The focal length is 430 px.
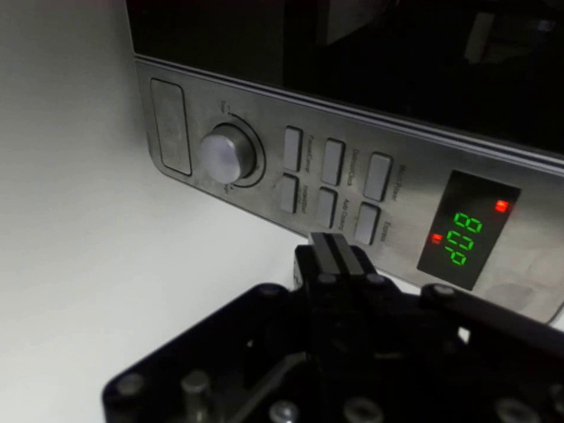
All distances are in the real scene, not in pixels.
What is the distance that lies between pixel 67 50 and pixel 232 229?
10.27 inches

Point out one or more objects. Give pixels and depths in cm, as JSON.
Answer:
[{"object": "lit display", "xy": [469, 231], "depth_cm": 17.9}, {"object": "round knob", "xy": [227, 156], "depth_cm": 22.3}]

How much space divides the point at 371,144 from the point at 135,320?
26.9 cm

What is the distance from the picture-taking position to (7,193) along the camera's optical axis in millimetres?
220

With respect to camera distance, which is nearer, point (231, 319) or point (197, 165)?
point (231, 319)

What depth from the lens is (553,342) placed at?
109 millimetres

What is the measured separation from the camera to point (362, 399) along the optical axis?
3.03 inches

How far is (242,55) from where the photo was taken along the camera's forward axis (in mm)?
200

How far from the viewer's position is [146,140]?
0.963ft

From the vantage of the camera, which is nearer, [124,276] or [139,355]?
[124,276]

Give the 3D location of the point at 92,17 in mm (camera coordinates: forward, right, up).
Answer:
(229, -103, 105)

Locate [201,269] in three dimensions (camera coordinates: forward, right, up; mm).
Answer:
(427, -81, -58)

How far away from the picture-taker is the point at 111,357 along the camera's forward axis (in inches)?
13.83

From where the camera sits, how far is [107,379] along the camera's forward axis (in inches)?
14.10

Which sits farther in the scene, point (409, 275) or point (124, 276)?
point (124, 276)

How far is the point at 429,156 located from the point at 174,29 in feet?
0.455

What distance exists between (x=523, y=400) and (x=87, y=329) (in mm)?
303

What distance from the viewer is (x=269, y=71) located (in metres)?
0.196
